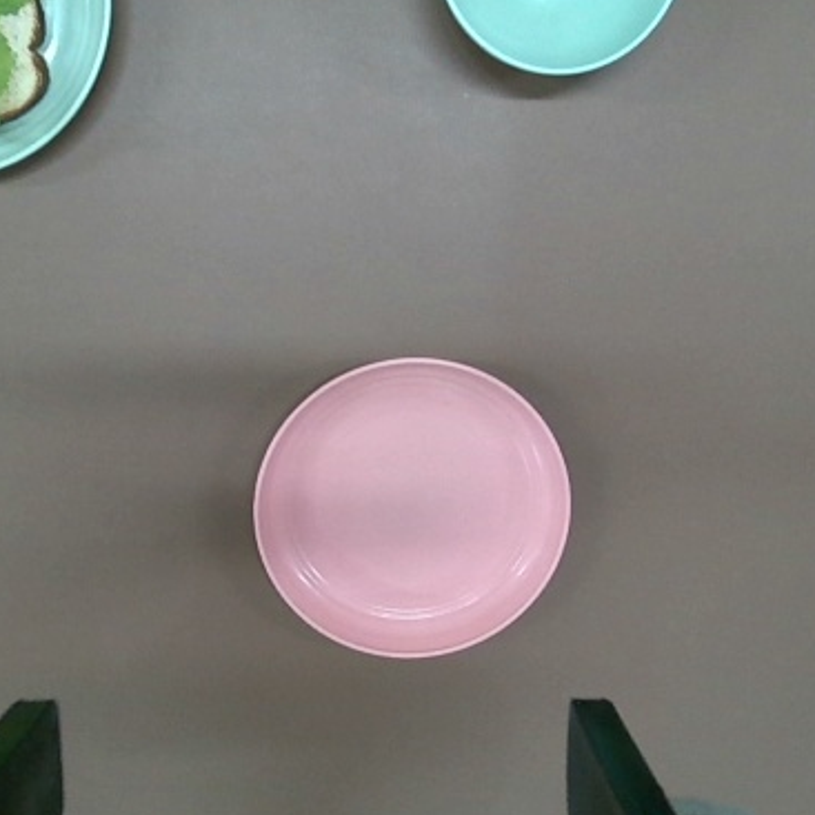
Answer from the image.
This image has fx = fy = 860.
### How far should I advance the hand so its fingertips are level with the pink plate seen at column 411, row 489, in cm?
39.2 centimeters forward.

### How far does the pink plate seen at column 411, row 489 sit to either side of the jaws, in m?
Best guess: 0.036 meters to the right.

